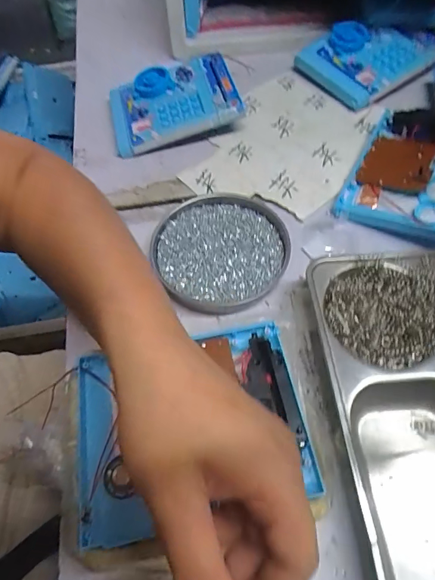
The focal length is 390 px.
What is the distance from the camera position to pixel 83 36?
722 mm

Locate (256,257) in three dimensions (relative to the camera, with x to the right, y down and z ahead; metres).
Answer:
(0.040, -0.034, 0.400)

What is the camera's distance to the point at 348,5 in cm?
53.1

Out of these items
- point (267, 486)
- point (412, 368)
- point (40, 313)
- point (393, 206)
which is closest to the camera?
point (267, 486)

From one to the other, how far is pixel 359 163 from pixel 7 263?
1.944 feet

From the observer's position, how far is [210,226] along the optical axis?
1.391 ft

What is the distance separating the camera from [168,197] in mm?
454

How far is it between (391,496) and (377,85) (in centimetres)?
47.2

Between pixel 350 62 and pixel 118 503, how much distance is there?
573 millimetres

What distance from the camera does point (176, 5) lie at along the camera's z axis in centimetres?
55.4

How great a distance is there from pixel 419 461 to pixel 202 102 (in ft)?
1.453

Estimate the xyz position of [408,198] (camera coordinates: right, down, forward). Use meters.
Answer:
(0.203, -0.098, 0.418)

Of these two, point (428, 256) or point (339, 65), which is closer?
point (428, 256)

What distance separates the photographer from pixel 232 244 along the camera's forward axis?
41.4 cm

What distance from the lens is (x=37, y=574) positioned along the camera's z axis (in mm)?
331

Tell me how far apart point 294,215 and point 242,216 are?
0.059 m

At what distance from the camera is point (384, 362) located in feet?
1.030

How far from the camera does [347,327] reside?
32.5 cm

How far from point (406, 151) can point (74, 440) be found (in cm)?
43.7

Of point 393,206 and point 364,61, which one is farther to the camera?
point 364,61

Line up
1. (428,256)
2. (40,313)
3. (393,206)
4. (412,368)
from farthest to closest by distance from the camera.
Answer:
(40,313), (393,206), (428,256), (412,368)

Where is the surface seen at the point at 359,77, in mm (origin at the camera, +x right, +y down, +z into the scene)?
(184, -276, 507)

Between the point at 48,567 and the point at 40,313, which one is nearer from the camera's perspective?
the point at 48,567
